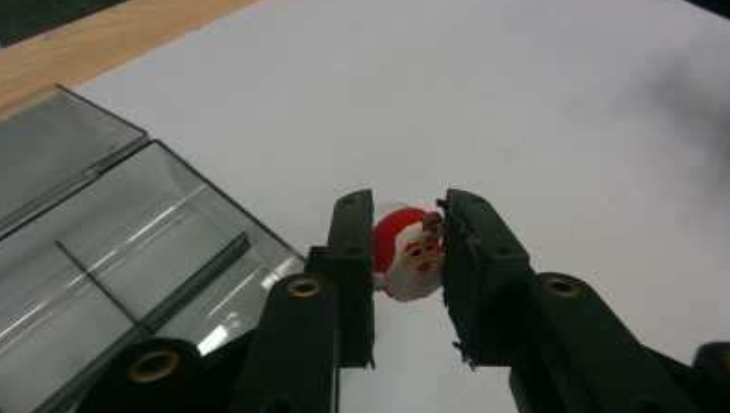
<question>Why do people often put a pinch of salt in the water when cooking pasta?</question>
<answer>It seasons the pasta as it cooks, giving it more flavour.</answer>
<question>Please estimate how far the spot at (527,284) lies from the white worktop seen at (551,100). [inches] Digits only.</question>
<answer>11.2</answer>
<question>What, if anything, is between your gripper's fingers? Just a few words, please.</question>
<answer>A small Santa figure</answer>
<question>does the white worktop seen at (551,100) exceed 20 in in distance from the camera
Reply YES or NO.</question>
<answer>NO</answer>
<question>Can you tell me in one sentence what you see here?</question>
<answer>Black gripper jaws are around a small red and white Santa figure above a white surface, with a clear divided container to the left and a strip of wood at the top left.</answer>
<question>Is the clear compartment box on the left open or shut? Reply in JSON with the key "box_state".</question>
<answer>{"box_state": "open"}</answer>
